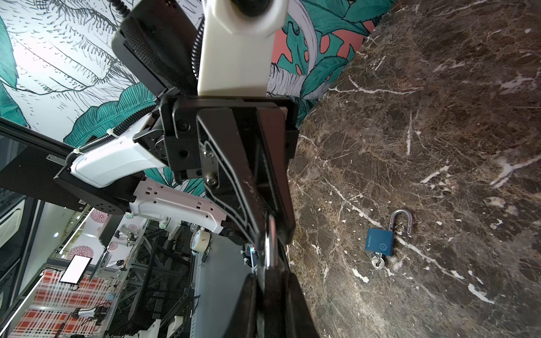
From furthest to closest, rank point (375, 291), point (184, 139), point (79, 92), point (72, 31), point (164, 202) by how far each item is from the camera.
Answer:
point (79, 92)
point (72, 31)
point (164, 202)
point (375, 291)
point (184, 139)

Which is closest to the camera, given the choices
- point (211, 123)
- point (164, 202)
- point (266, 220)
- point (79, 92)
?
point (266, 220)

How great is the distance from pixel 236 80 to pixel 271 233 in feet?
0.321

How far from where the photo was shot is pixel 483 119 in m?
0.268

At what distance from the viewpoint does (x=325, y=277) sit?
358mm

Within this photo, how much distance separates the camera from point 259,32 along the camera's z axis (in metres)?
0.097

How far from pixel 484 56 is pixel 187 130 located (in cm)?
45.6

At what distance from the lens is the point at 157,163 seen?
0.260 metres

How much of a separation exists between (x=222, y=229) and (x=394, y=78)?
502 mm

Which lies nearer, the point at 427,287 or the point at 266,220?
the point at 266,220

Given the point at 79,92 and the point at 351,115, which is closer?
the point at 351,115

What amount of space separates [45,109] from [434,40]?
99.7cm

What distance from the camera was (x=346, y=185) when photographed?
0.407 meters

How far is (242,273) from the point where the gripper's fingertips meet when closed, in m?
0.526

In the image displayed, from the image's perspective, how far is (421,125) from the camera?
33.3 cm

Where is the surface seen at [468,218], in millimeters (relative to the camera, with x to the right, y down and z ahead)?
(253, 51, 239)

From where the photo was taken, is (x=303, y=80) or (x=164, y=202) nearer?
(x=164, y=202)

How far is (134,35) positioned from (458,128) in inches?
16.53

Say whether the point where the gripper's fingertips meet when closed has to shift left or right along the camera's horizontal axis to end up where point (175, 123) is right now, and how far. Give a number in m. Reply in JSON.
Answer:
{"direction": "left", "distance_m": 0.057}

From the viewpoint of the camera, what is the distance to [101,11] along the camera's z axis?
0.461 meters

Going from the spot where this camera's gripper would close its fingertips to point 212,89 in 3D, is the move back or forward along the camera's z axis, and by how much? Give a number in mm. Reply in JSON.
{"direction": "forward", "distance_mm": 35}

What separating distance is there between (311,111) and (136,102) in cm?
55.3

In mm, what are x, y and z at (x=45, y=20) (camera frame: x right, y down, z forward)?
(-525, -342, 449)

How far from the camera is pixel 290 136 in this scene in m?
0.158

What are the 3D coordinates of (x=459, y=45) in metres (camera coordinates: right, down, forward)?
(0.341, -0.218, 0.338)

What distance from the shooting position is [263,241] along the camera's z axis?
0.086m

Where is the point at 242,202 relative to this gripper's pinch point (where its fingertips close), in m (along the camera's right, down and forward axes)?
(-0.012, -0.038, 0.001)
